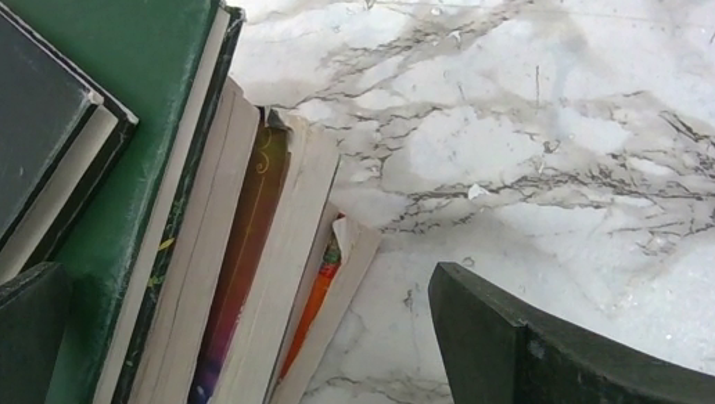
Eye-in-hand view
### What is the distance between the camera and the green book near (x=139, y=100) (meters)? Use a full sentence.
The green book near (x=139, y=100) has a depth from the camera of 0.151 meters.

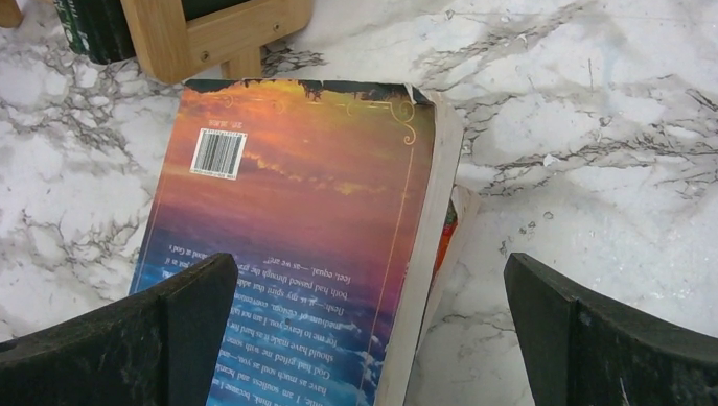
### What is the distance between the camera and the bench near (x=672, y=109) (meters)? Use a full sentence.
The bench near (x=672, y=109) has a depth from the camera of 0.271 meters.

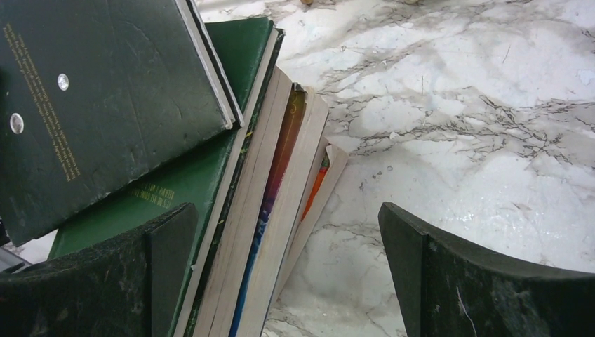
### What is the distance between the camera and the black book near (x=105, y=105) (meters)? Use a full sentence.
The black book near (x=105, y=105) has a depth from the camera of 0.173 meters.

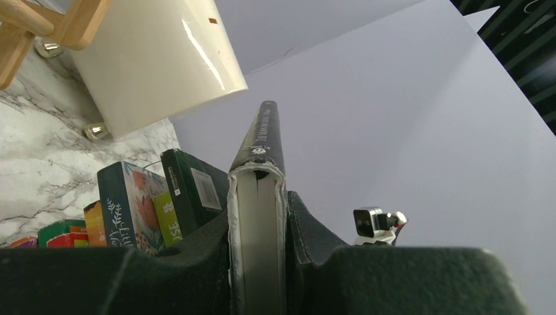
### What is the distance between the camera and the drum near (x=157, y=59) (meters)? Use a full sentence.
The drum near (x=157, y=59) has a depth from the camera of 0.376 meters.

